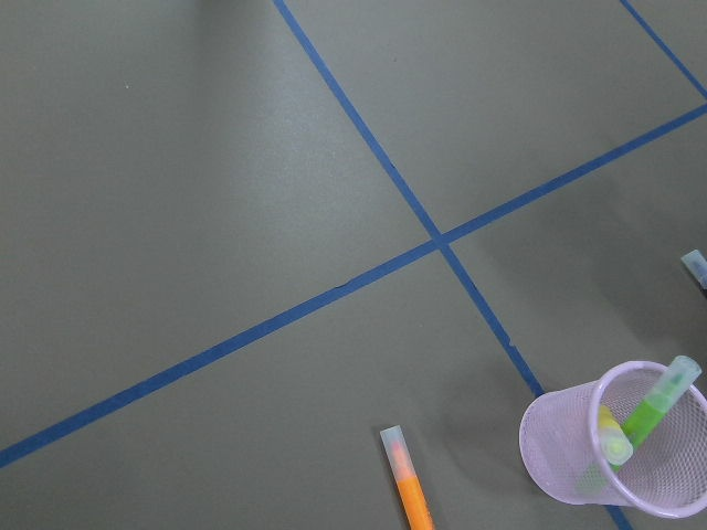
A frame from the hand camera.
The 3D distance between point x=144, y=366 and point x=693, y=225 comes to 51.6 centimetres.
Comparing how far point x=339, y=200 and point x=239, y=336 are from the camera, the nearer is point x=239, y=336.
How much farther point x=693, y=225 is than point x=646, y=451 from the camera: 15.5 centimetres.
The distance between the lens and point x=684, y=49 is 60.5 centimetres.
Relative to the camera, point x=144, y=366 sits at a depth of 36.2 centimetres.
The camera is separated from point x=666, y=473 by 33.3 centimetres.
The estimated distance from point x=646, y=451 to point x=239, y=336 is 29.8 centimetres.
